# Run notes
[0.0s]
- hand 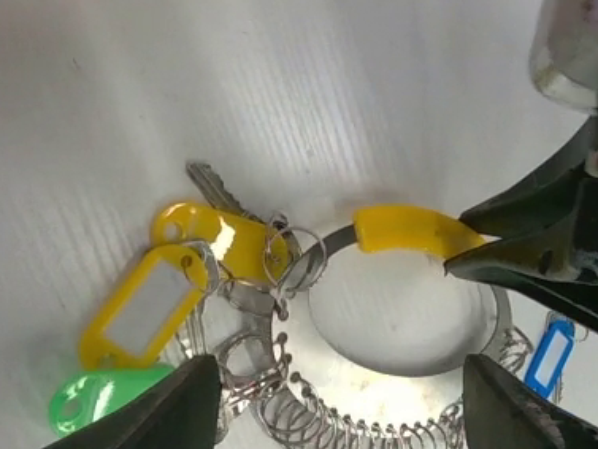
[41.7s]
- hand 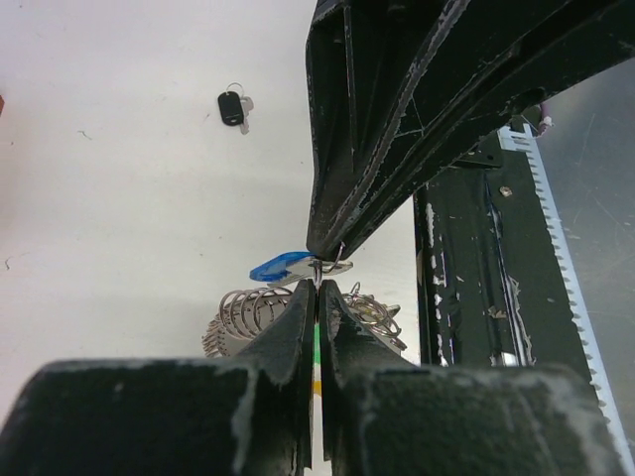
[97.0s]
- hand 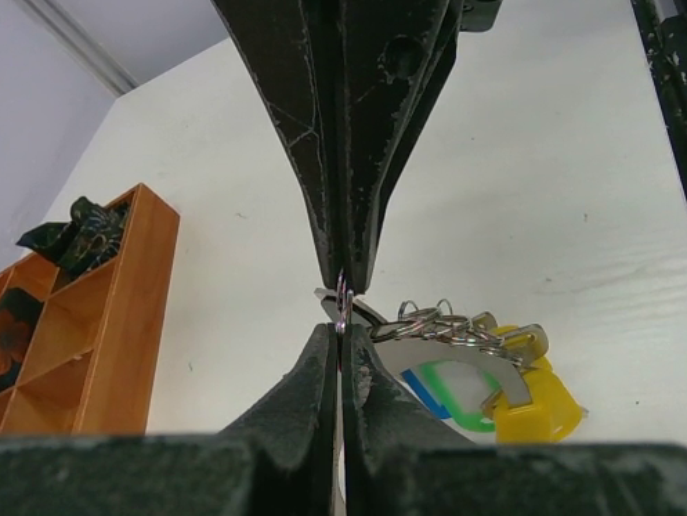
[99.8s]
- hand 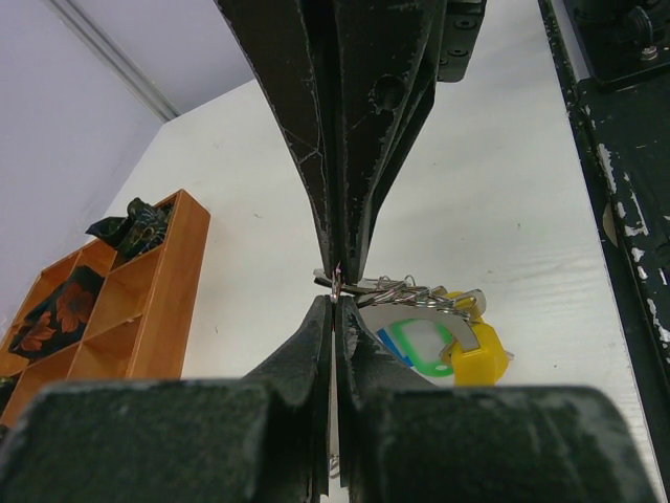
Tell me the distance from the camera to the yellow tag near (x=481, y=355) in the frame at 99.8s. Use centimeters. 16.0
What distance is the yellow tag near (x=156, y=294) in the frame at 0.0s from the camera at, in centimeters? 19.6
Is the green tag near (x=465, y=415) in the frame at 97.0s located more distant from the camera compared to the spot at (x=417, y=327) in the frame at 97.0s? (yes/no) Yes.
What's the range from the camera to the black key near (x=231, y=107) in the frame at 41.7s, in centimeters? 38.7
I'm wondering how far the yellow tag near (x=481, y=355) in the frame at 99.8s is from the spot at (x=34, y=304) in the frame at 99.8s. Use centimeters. 56.9
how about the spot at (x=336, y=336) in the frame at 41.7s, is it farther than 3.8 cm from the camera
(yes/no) Yes.
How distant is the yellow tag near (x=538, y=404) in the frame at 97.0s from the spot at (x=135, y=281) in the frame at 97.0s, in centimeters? 33.4
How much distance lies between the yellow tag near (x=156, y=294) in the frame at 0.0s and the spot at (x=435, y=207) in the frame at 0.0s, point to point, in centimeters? 13.1
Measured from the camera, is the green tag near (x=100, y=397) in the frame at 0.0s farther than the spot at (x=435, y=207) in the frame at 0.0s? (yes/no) No.
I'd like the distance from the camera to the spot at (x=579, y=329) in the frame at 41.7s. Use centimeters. 29.9
